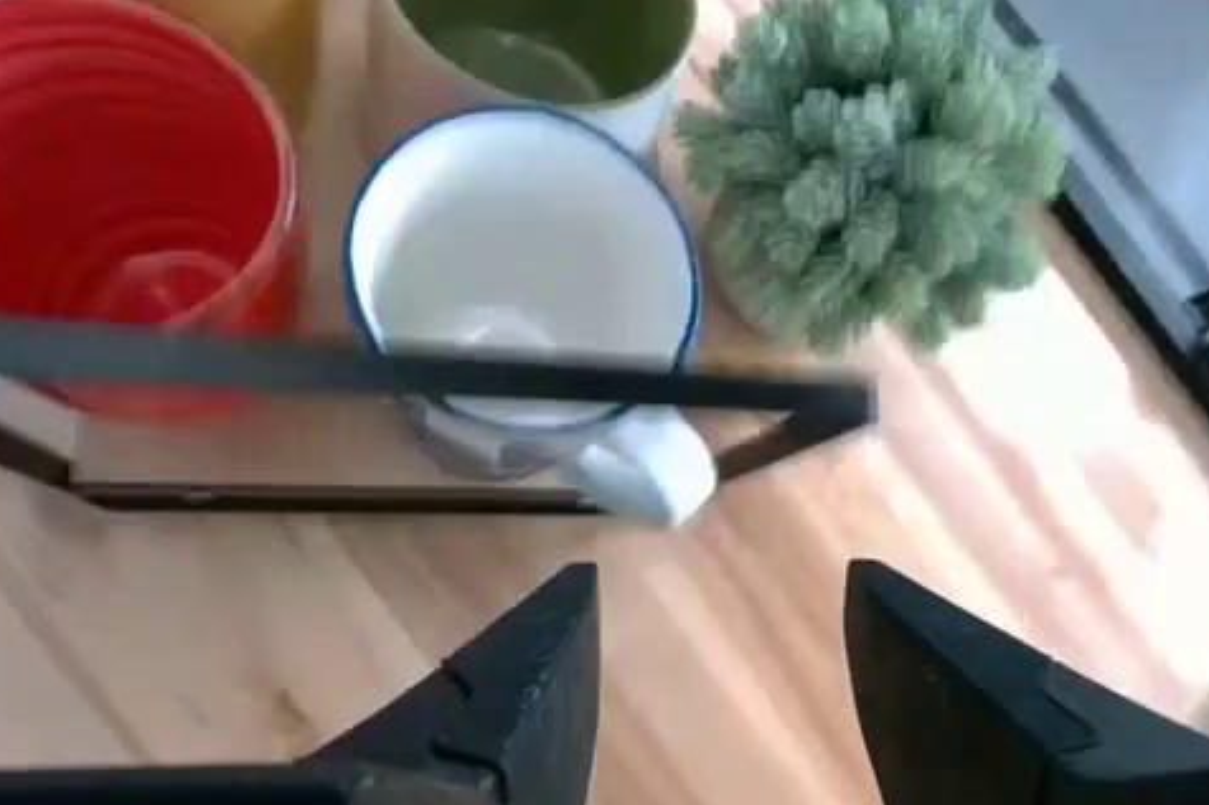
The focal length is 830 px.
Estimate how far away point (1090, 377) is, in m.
0.445
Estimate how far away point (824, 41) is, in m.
0.288
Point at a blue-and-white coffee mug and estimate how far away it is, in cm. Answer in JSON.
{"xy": [516, 237], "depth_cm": 20.5}
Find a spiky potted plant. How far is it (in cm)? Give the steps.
Location: (872, 148)
Edge pixels: (689, 173), (1060, 173)
Span in the image = 1060 − 689 = 371 px
True span ≈ 13.2 cm
Depth = focal length × true span / span in the image = 830 × 13.2 / 371 = 29.5 cm
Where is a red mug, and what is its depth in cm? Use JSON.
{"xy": [64, 166], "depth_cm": 21.0}
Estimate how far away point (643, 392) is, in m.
0.165
